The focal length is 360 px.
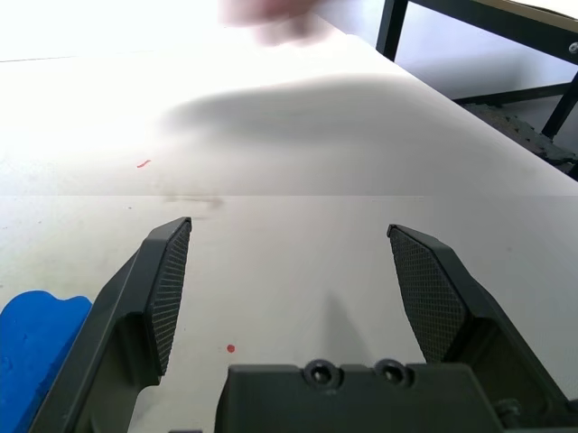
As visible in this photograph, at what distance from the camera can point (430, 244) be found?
10.6cm

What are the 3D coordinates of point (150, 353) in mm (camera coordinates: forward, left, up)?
(83, 32, -32)

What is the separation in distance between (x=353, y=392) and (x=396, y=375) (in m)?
0.01

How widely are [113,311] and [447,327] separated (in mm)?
81

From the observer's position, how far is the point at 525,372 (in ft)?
0.24

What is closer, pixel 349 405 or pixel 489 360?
pixel 349 405

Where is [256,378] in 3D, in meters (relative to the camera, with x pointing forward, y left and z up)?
(0.062, 0.005, -0.028)

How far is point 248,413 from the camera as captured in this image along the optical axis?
0.06 m

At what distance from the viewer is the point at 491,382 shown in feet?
0.27

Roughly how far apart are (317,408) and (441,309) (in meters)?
0.05

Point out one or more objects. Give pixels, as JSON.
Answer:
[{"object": "eraser", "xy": [32, 351]}]

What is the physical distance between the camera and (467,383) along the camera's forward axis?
0.205ft

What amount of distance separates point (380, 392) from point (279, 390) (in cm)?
1.7

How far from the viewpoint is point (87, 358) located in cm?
6.7

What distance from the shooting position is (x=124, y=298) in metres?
0.08

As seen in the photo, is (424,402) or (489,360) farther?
(489,360)

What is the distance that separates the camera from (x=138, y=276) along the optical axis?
0.09 metres

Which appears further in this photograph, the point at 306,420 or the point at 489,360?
the point at 489,360
